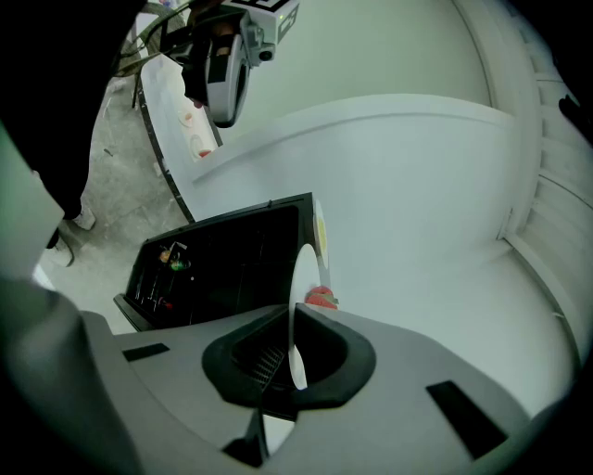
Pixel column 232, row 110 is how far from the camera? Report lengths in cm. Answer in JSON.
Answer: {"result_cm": 11.6}
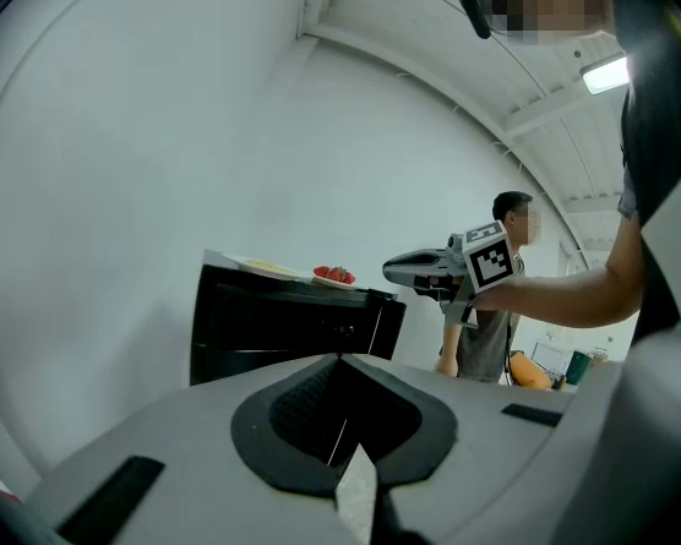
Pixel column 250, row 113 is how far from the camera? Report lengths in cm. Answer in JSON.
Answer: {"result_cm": 80.0}
